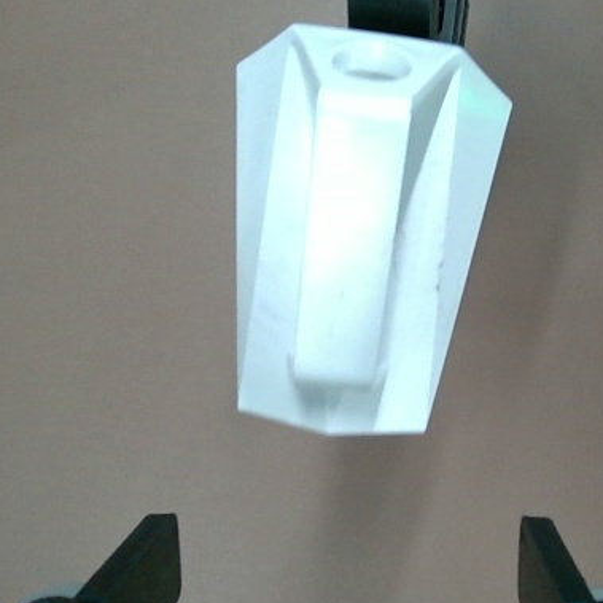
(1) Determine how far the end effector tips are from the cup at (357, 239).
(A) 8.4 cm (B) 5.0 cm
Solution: A
